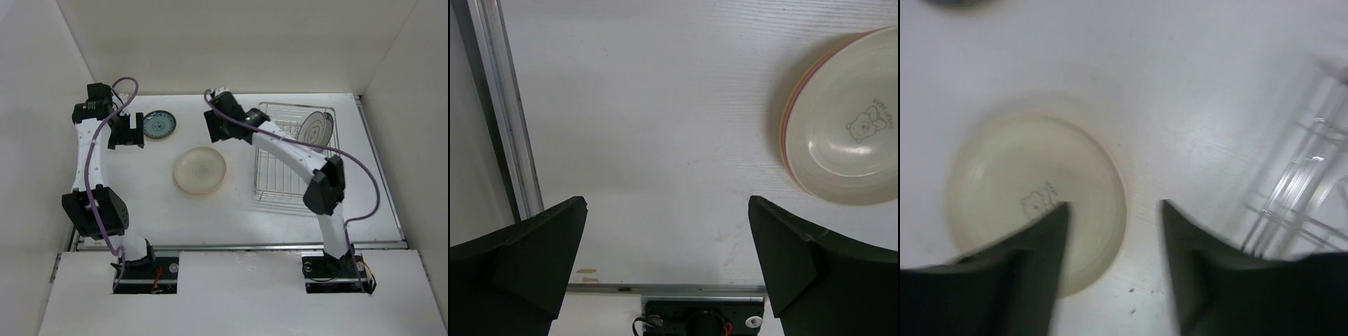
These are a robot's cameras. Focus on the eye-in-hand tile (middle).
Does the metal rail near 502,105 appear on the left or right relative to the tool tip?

Going by the photo, left.

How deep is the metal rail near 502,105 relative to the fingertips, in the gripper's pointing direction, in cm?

That'd be 18.9 centimetres.

